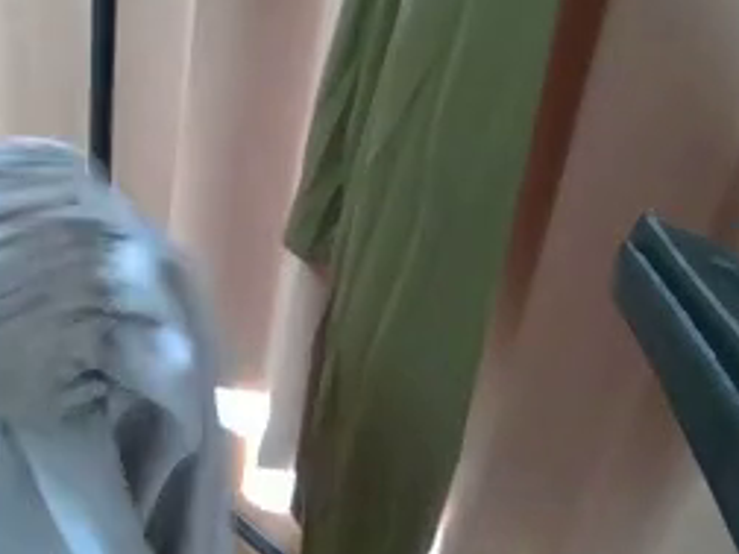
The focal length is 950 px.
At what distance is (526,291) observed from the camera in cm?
82.4

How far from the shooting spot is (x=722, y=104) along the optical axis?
663 mm

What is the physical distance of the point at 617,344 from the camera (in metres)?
0.81

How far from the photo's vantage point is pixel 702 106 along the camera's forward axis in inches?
26.37

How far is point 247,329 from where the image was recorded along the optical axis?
3.675 feet

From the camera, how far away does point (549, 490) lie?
933mm

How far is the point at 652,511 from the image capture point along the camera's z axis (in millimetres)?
874
